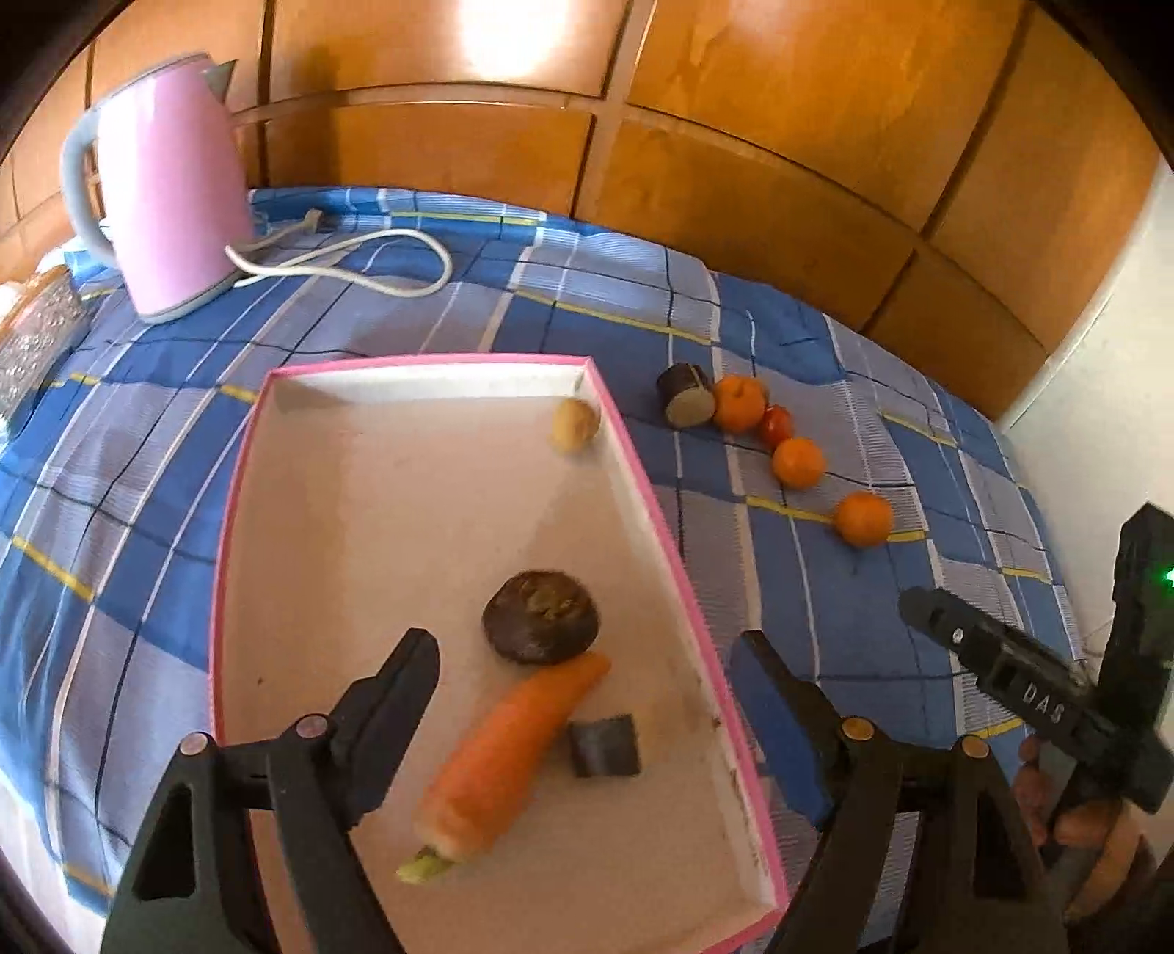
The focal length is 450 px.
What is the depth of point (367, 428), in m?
0.219
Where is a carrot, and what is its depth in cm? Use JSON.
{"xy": [507, 756], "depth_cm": 12.9}
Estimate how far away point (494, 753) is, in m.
0.128
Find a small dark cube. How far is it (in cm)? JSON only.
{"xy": [606, 745], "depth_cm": 13.4}
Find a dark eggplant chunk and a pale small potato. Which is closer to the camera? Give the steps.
Dark eggplant chunk: at (687, 395), depth ~ 26.0 cm
Pale small potato: at (574, 424), depth ~ 23.5 cm
Depths: 23.5 < 26.0
Closer to the camera: pale small potato
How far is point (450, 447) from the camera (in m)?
0.226
